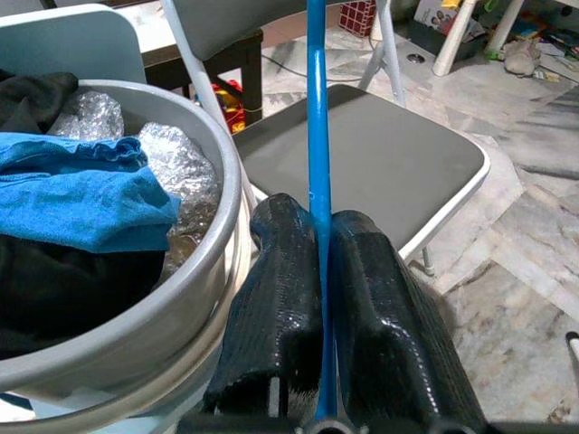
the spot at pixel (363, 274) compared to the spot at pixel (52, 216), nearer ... the spot at pixel (363, 274)
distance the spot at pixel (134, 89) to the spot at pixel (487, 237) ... 104.7 cm
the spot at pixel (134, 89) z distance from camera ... 42.4 cm
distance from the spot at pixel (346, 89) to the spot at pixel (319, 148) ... 78.0 cm
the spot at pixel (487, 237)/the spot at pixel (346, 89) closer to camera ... the spot at pixel (346, 89)
